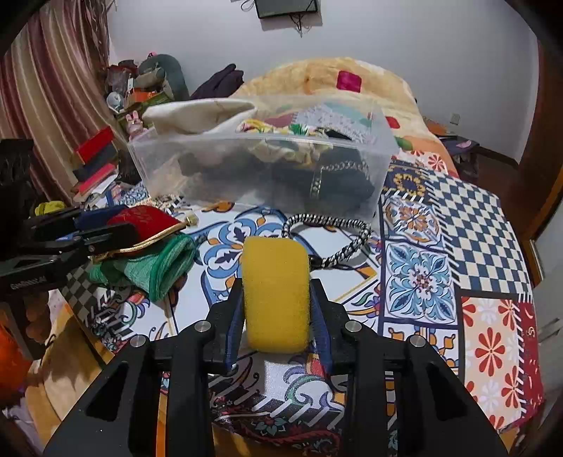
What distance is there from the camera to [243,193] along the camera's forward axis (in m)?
0.195

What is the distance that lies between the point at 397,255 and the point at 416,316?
52mm

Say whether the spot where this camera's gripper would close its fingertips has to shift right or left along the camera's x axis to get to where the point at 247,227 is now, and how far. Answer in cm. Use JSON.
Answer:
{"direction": "left", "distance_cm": 2.5}

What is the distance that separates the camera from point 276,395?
9.4cm

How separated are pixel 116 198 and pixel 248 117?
71.7cm

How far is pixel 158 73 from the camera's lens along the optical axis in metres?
1.202

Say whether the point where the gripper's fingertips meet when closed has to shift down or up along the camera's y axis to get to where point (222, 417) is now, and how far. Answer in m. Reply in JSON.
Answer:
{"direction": "down", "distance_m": 0.062}

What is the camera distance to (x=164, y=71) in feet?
3.992

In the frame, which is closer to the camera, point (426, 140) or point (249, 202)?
point (249, 202)

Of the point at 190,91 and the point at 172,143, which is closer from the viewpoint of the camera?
the point at 172,143

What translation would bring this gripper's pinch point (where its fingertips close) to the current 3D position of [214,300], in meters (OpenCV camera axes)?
(-0.043, 0.010, 0.012)

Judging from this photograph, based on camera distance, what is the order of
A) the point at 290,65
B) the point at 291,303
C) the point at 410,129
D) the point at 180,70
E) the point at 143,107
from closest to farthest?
1. the point at 291,303
2. the point at 410,129
3. the point at 290,65
4. the point at 143,107
5. the point at 180,70

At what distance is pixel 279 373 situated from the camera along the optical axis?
0.340 ft

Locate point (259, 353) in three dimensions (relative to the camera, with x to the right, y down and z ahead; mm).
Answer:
(-9, 70, 113)

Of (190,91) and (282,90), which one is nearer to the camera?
(282,90)

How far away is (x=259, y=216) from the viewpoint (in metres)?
0.195

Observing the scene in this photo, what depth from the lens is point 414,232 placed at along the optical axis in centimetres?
16.4

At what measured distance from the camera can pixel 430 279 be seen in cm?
13.4

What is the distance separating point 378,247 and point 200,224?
157mm

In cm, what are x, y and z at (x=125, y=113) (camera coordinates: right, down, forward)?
(-118.1, -94.8, 121.3)

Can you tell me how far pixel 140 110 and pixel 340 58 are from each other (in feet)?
4.617

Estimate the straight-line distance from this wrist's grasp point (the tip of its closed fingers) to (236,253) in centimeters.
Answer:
5.3

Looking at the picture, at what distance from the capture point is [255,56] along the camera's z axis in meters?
1.194

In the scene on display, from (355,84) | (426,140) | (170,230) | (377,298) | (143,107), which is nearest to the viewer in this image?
(377,298)

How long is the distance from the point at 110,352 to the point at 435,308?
236mm

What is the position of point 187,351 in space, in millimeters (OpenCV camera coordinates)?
(-30, 40, 63)

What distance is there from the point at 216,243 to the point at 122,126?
75.14 inches
